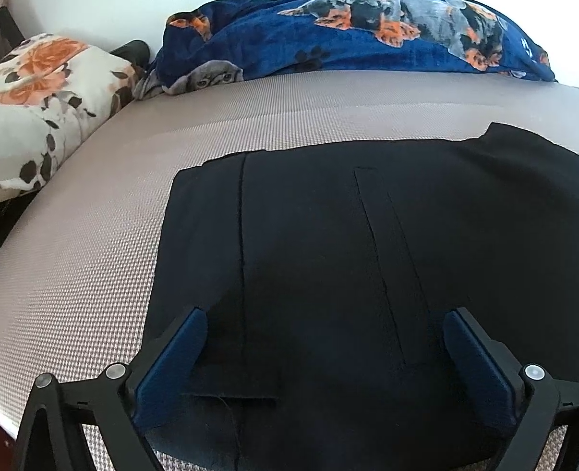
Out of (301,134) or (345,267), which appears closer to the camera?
(345,267)

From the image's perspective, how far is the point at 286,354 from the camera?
0.376 feet

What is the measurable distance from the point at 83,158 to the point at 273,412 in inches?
15.72

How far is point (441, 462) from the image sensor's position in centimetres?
7.3

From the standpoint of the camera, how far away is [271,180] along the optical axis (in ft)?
0.561

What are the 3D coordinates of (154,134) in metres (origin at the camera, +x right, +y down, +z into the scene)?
(-0.174, -0.124, 0.332)

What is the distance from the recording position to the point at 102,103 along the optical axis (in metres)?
0.410

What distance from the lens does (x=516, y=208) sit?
0.483 feet

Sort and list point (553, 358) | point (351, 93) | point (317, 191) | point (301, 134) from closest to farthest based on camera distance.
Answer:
point (553, 358) < point (317, 191) < point (301, 134) < point (351, 93)

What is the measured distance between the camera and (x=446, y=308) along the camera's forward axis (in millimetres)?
117

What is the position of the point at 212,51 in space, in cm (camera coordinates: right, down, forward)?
(-13.6, -29.8, 41.0)

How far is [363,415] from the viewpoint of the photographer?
0.094m

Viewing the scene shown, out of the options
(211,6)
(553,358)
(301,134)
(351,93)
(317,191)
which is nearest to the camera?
(553,358)

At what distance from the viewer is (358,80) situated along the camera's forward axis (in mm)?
391

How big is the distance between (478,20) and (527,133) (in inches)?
13.54

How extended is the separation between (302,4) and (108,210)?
460 millimetres

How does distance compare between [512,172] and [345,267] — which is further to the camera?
[512,172]

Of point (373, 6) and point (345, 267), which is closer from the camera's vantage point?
point (345, 267)

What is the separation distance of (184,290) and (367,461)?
0.363ft

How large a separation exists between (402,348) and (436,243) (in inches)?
2.32

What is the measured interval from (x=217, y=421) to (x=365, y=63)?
0.507 meters

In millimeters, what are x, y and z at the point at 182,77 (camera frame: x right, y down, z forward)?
(-188, -262, 427)

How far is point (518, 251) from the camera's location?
128 mm
